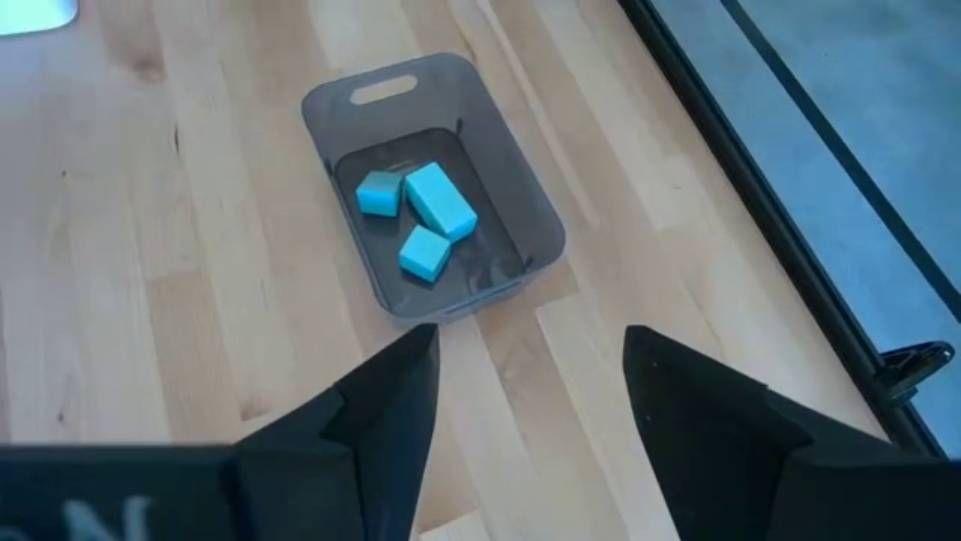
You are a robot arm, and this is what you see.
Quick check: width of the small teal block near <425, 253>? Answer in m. 0.034
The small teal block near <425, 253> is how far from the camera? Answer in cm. 38.2
